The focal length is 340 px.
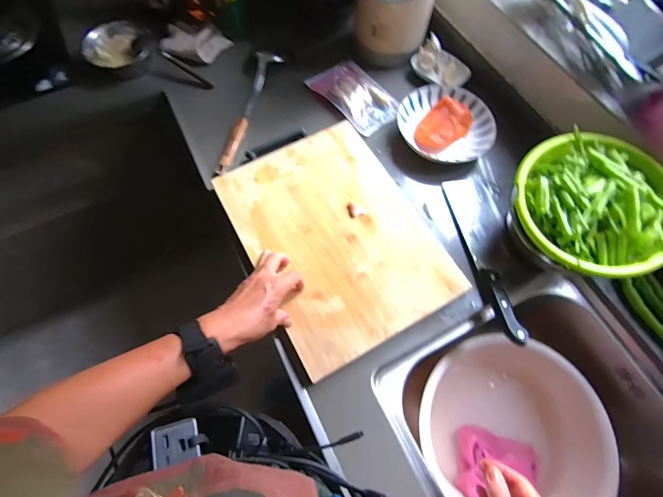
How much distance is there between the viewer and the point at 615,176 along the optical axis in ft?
1.44

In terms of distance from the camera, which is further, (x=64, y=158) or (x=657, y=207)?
(x=64, y=158)

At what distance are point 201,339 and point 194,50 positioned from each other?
64.5 cm

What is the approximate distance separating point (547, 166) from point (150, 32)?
30.89 inches

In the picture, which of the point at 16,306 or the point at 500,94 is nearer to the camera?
the point at 500,94

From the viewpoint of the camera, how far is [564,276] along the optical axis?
559mm

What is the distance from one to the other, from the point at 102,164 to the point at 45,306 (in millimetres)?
591

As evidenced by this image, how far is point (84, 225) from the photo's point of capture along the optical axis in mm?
1154

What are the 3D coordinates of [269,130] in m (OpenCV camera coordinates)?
(-0.124, -0.237, 0.674)

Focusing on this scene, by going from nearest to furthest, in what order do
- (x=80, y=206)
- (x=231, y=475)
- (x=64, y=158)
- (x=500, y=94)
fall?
(x=231, y=475)
(x=500, y=94)
(x=64, y=158)
(x=80, y=206)

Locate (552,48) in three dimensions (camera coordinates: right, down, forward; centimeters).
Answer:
(36.9, -33.4, 56.4)

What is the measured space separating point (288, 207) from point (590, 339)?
57.1cm

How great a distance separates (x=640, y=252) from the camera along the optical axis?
46.7 cm

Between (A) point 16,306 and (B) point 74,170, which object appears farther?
(A) point 16,306

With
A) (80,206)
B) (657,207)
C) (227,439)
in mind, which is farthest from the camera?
(80,206)

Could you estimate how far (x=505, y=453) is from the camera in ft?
2.00

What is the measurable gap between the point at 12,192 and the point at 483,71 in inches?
45.99

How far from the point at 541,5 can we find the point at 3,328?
1.72m

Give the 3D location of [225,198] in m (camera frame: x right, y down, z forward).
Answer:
(-0.181, -0.085, 0.576)

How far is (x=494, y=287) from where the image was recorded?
525mm

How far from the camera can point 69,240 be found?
114.9cm

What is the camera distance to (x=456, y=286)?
1.703 feet

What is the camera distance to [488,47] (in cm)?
79.0
